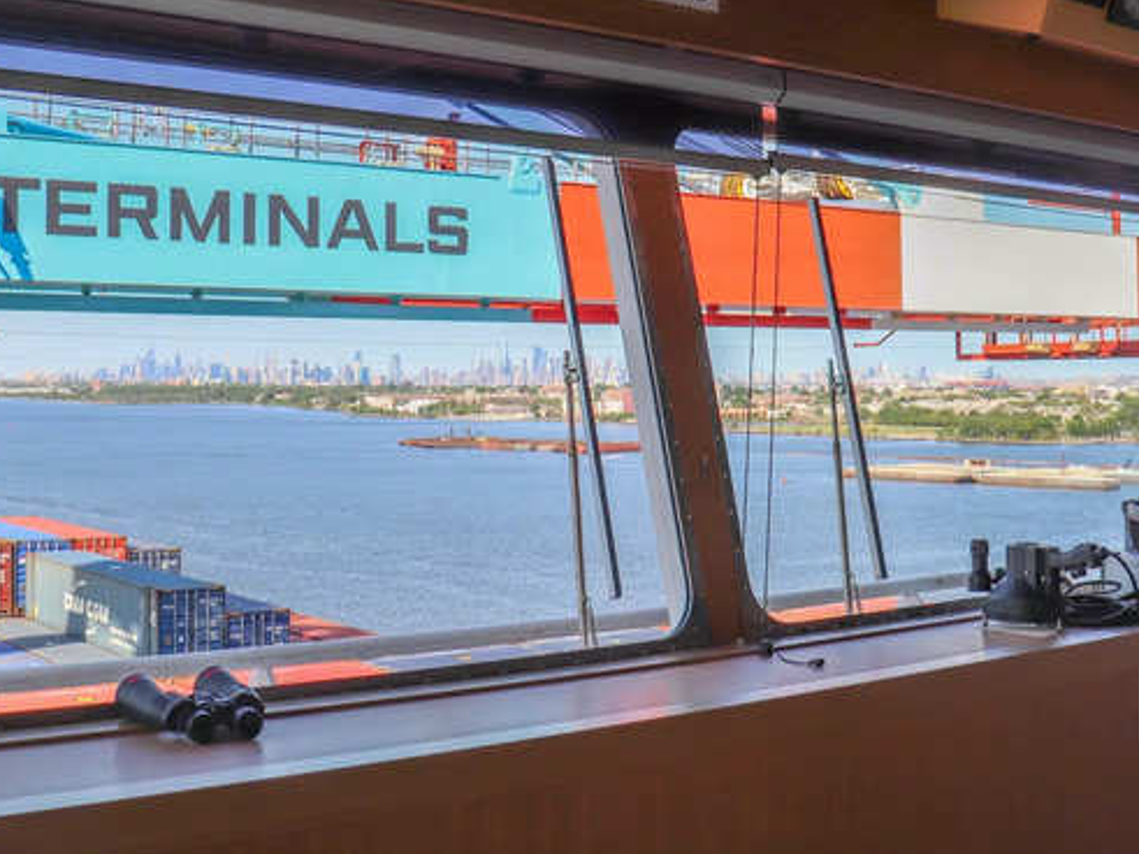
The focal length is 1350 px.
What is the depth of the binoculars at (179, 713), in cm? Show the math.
Edge pixels: (116, 711), (262, 701)
True size: about 25.4 cm
Apparent size = sqrt((262 - 116)^2 + (711 - 701)^2) = 146 px
Distance from the camera = focal length * true size / apparent size = 1350 * 25.4 / 146 = 234.9 cm
